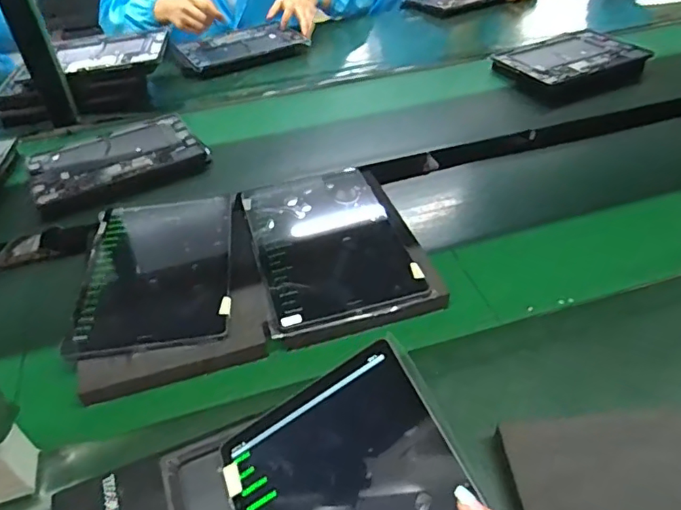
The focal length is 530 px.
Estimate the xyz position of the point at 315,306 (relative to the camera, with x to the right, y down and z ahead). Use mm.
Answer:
(-26, 53, 552)

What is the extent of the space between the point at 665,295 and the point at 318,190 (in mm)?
418

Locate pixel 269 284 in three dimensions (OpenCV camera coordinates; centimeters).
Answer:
(-7.8, 3.3, 58.2)

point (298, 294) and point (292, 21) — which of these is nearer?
point (298, 294)

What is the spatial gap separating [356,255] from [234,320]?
0.16 metres

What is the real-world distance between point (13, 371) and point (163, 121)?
51.8 centimetres

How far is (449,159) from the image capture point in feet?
2.64

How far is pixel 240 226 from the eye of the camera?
665 millimetres

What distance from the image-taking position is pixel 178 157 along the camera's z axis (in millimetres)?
829

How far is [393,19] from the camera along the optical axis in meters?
1.46

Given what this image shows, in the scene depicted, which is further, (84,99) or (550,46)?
(550,46)

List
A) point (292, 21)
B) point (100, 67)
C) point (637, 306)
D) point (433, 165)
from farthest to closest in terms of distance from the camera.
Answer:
point (292, 21), point (100, 67), point (433, 165), point (637, 306)

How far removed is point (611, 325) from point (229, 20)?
45.87 inches

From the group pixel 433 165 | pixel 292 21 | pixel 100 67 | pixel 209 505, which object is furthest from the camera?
pixel 292 21

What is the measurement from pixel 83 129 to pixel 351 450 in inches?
28.06

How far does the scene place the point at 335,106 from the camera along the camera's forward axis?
102.7 cm

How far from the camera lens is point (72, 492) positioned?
42.9cm

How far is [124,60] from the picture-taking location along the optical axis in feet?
3.12

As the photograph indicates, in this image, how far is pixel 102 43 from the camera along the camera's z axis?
103.1 cm

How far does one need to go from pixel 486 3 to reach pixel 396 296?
1124mm

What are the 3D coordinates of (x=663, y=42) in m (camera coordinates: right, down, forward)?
(0.691, -0.457, 1.146)

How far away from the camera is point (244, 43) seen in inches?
46.75
